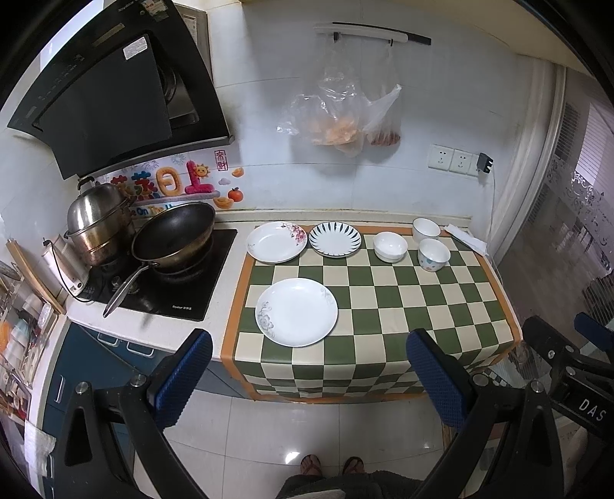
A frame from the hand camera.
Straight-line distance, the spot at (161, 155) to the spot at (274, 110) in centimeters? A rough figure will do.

around 41 cm

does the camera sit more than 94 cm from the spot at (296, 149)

no

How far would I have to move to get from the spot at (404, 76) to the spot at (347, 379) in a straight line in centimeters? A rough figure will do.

around 89 cm

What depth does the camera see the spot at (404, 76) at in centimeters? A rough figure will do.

around 50 cm

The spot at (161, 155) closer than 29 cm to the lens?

no

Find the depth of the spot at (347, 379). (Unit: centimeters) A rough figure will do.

around 56 cm

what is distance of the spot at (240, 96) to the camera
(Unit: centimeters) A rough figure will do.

around 58 cm

